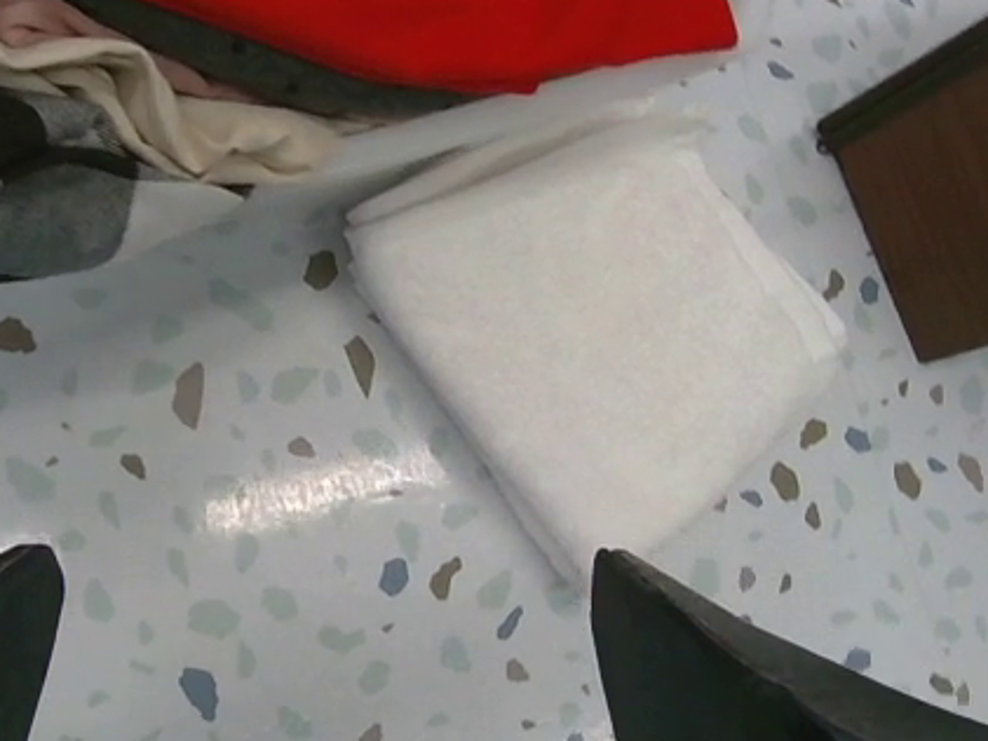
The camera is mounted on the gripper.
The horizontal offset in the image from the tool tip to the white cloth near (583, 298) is 3.9 inches to the right.
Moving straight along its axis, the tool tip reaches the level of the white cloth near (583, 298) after 8.5 inches.
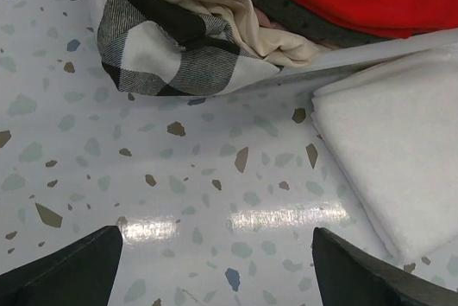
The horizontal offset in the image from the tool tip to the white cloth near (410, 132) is 7.2 inches to the right.
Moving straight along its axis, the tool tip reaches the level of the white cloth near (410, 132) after 6.8 inches.
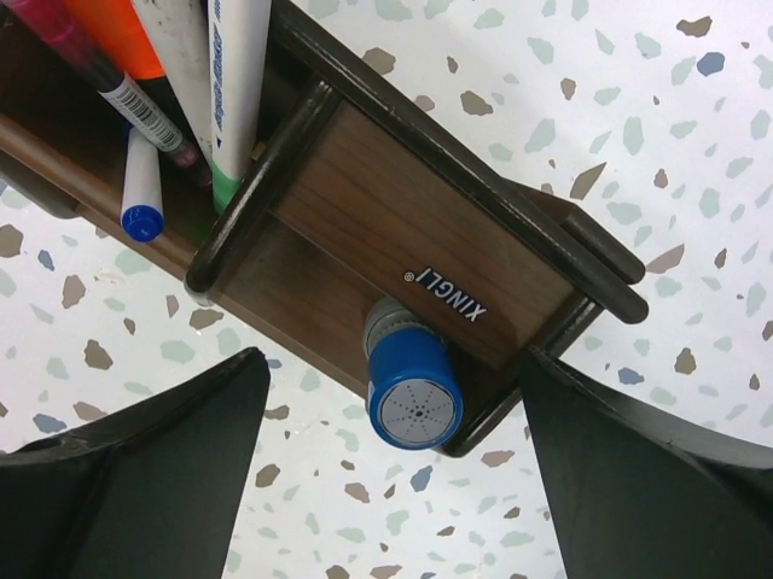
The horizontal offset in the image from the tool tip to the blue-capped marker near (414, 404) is 0.3 inches to the right.
